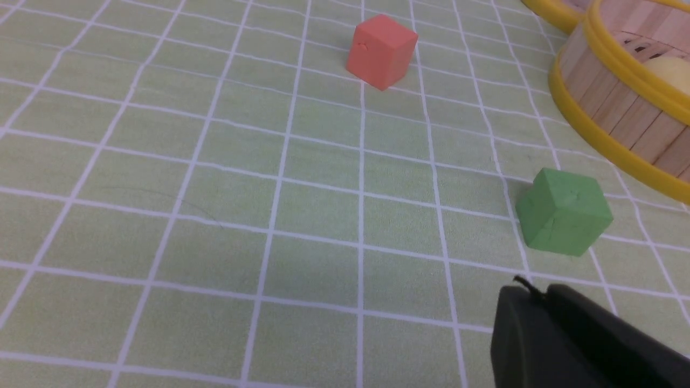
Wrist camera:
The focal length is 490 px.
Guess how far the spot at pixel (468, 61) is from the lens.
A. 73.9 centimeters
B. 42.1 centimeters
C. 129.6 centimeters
B. 42.1 centimeters
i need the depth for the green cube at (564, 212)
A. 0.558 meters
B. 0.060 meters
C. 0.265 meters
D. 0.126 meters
C. 0.265 meters
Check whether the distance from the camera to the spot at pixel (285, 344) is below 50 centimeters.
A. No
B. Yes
B. Yes
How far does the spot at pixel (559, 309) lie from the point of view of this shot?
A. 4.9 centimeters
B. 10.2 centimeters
B. 10.2 centimeters
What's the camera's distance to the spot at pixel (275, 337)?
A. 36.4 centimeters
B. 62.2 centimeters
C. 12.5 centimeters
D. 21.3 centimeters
D. 21.3 centimeters
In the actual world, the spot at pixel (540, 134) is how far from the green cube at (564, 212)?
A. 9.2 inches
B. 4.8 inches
B. 4.8 inches
